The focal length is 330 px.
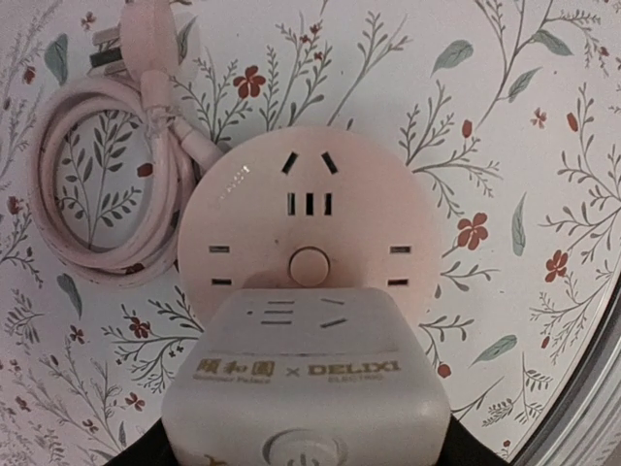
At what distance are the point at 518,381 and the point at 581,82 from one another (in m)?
0.181

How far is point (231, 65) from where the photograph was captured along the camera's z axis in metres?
0.132

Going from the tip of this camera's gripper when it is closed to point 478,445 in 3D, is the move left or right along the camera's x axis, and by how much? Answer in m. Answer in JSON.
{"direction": "right", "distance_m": 0.036}

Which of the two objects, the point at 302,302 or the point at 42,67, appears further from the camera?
the point at 42,67

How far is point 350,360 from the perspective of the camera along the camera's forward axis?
63mm

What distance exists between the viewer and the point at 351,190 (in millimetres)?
113

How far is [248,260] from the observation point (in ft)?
0.385

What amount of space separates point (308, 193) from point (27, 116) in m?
0.169

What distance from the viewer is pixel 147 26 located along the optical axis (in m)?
0.097

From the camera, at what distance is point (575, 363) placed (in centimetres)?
16.3

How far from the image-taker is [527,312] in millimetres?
153

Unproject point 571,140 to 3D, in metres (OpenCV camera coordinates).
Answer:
(0.142, -0.047, 0.134)

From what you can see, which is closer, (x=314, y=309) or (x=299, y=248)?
(x=314, y=309)

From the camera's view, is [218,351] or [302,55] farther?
[302,55]

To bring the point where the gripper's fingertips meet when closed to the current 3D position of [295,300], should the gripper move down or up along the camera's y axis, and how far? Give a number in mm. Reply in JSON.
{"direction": "up", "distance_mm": 32}

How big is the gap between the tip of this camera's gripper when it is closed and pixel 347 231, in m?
0.058

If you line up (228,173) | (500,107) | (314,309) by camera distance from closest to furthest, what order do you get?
(314,309) < (228,173) < (500,107)

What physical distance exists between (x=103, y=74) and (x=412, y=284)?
172mm

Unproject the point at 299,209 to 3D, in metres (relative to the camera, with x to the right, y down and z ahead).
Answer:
(-0.003, -0.007, 0.114)

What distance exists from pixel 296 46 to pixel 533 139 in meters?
0.123

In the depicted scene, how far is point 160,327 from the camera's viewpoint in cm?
15.6

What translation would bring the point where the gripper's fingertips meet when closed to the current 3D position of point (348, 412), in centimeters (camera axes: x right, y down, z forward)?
(0.7, -2.0, -4.1)

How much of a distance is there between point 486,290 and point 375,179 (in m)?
0.092

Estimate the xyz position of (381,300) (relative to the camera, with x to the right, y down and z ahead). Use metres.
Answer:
(0.022, 0.021, 0.094)

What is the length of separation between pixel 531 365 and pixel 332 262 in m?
0.154

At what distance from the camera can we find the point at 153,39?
101 millimetres

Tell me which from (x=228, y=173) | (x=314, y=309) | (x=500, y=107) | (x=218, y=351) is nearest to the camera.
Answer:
(x=218, y=351)
